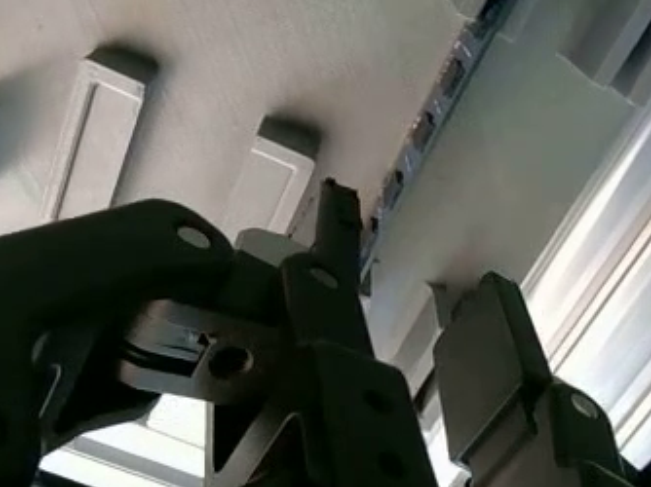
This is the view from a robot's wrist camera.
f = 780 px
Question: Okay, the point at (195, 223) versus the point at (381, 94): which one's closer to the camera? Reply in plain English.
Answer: The point at (195, 223) is closer.

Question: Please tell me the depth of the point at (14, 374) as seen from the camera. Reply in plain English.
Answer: I'd estimate 3.0 inches.

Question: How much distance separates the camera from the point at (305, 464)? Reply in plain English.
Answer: The camera is 3.3 inches from the point at (305, 464).

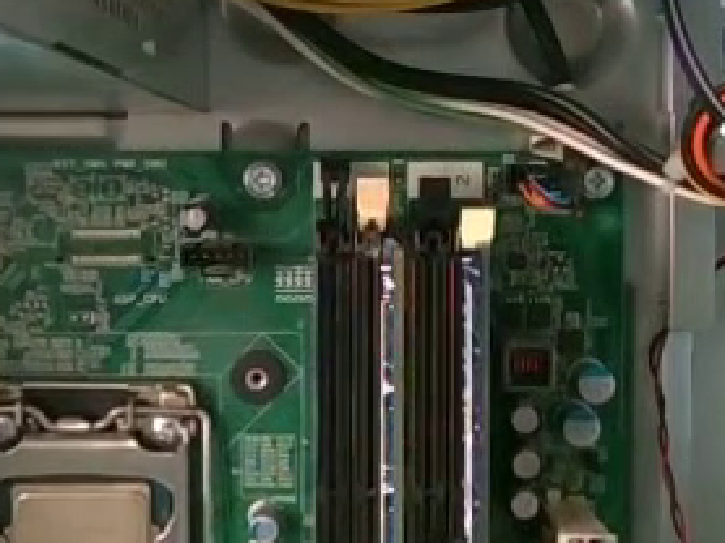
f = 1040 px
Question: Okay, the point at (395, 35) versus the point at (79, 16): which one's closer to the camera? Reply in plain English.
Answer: The point at (79, 16) is closer.

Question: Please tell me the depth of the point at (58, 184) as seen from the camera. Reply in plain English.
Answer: I'd estimate 8.8 inches.

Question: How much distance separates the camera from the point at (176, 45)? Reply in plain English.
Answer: The camera is 7.4 inches from the point at (176, 45).

